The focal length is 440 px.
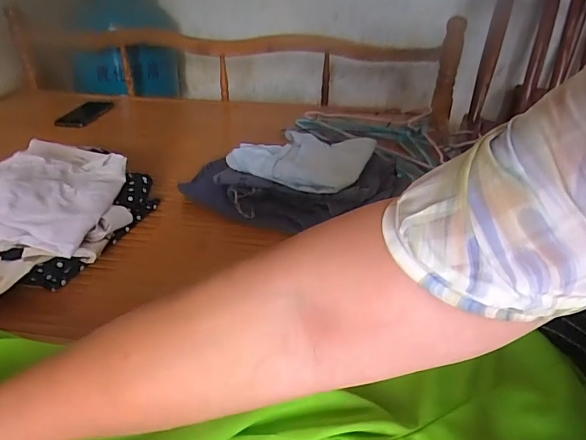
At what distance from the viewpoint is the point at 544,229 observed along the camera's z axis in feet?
0.589

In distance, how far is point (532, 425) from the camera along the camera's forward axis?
1.183 feet

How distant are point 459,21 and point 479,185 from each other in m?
1.053

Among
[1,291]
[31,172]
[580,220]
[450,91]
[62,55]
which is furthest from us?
[62,55]

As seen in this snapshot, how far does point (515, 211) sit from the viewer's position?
0.183 metres

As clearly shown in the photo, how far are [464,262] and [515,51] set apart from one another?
1.486m

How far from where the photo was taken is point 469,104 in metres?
1.174

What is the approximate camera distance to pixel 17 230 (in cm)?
51.3

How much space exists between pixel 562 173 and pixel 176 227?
55.8 cm

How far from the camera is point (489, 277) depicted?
191mm

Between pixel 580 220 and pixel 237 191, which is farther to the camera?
pixel 237 191

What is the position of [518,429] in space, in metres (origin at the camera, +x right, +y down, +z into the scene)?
(0.183, 0.169, 0.358)

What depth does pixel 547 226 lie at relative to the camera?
179 millimetres

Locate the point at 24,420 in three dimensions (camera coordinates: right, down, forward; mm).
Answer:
(-152, 113, 250)

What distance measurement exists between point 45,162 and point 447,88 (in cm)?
93.0

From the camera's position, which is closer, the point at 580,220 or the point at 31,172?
the point at 580,220

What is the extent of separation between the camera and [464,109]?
1.178m

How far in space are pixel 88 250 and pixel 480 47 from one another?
3.508 ft

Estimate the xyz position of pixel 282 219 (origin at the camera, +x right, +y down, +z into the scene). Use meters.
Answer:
(-0.015, -0.001, 0.627)

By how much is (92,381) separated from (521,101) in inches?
48.50

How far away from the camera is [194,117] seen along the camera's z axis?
43.64 inches

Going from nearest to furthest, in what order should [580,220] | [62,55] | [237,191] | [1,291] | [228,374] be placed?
[580,220]
[228,374]
[1,291]
[237,191]
[62,55]
